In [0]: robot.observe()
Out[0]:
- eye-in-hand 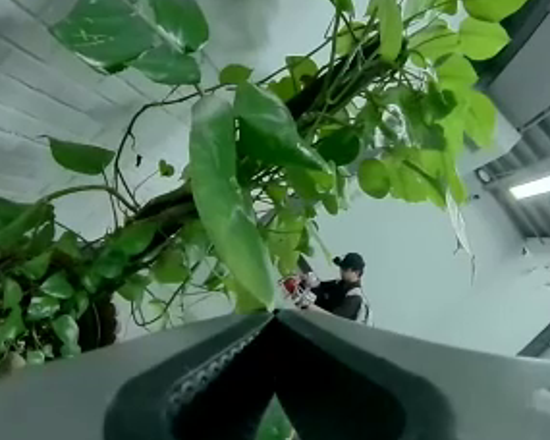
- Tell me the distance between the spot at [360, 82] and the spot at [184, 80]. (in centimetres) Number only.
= 37.1
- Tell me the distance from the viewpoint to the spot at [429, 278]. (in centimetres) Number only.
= 400.2
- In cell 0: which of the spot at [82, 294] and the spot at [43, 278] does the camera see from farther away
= spot at [82, 294]
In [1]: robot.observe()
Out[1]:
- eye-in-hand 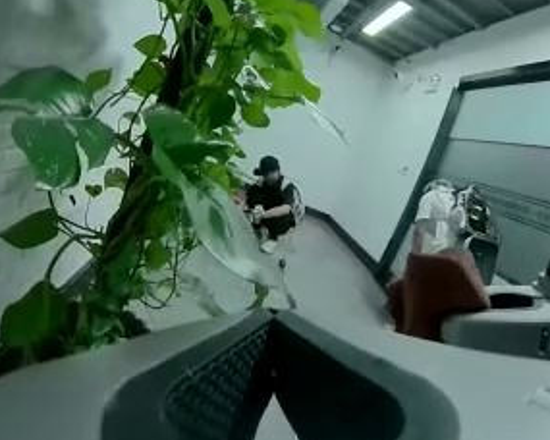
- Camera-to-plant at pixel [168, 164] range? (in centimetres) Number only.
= 35.5
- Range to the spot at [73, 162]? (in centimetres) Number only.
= 30.4
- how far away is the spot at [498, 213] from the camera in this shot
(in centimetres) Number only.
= 211.2
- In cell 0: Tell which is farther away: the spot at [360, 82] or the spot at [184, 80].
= spot at [360, 82]
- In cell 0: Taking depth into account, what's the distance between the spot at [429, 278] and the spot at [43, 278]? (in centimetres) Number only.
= 450.9
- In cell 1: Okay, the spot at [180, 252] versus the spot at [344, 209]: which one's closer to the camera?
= spot at [180, 252]
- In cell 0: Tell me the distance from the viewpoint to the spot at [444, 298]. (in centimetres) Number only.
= 392.4
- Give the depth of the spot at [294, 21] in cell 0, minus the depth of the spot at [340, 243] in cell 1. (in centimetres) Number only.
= -351.8
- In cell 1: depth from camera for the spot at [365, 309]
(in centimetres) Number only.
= 275.7
